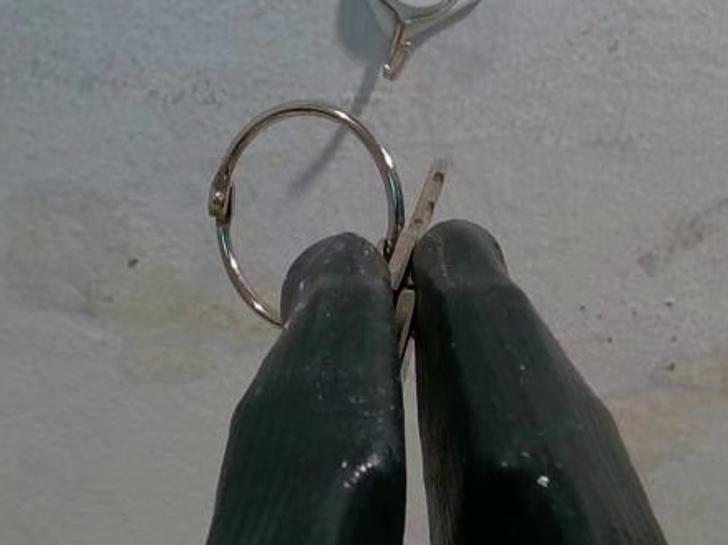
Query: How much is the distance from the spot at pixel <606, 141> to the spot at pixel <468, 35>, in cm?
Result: roughly 6.5 cm
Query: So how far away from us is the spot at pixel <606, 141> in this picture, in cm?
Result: Estimated at 24.1 cm.
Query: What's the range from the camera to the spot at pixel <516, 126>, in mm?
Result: Roughly 235 mm from the viewpoint.
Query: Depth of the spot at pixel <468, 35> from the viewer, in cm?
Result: I'd estimate 22.0 cm.
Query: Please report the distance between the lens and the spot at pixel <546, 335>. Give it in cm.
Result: Close to 7.3 cm.
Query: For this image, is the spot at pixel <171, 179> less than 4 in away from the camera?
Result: no
